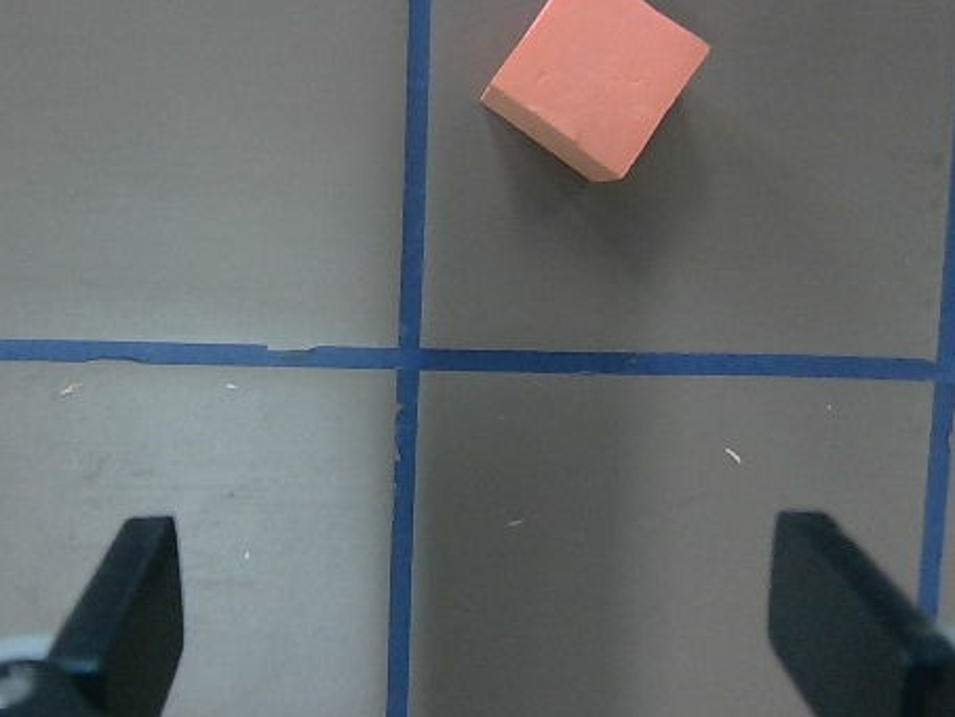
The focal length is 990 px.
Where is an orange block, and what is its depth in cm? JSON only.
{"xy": [589, 81], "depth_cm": 37.5}
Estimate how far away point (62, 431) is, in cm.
45.0
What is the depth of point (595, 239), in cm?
44.0
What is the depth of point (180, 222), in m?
0.44
